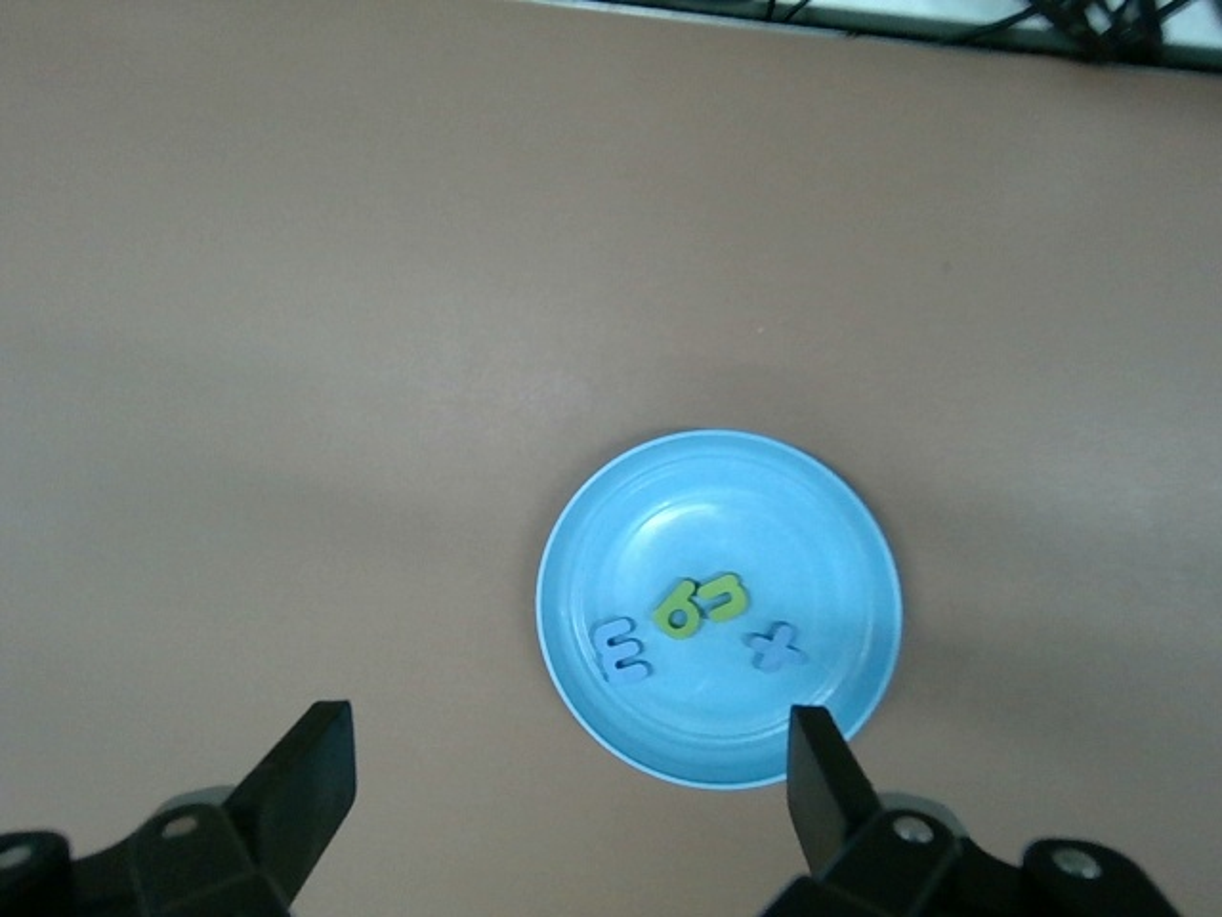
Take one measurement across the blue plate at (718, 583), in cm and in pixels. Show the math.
Physical size: about 19.9 cm
Edge pixels: (566, 702), (868, 511)
Size in the image = sqrt((868 - 566)^2 + (702 - 511)^2) = 357 px
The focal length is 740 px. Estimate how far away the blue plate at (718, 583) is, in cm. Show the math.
Distance = focal length * physical size / size in the image = 740 * 19.9 / 357 = 41.2 cm
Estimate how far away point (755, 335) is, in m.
0.427
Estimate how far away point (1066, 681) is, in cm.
40.5
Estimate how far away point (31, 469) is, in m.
0.501
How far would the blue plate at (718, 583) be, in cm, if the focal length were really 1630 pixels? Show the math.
Distance = focal length * physical size / size in the image = 1630 * 19.9 / 357 = 90.9 cm
